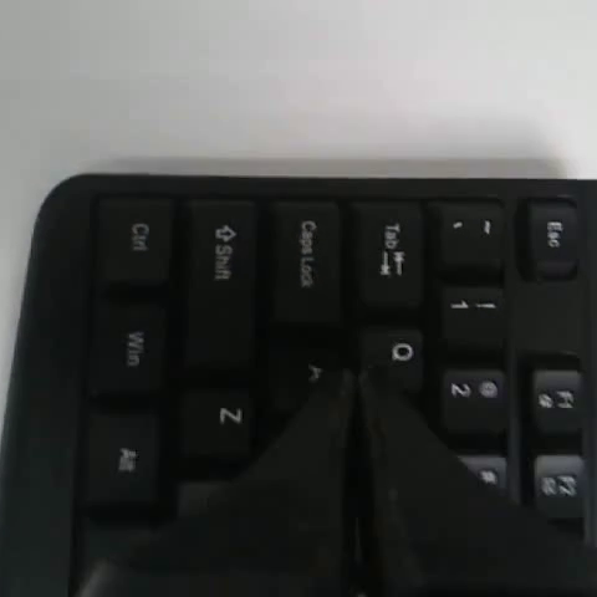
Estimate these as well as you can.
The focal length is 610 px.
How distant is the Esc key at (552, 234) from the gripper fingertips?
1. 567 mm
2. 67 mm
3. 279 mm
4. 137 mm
2
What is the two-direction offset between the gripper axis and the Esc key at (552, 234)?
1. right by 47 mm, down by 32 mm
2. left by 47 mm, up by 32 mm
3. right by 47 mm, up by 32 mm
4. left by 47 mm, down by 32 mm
3
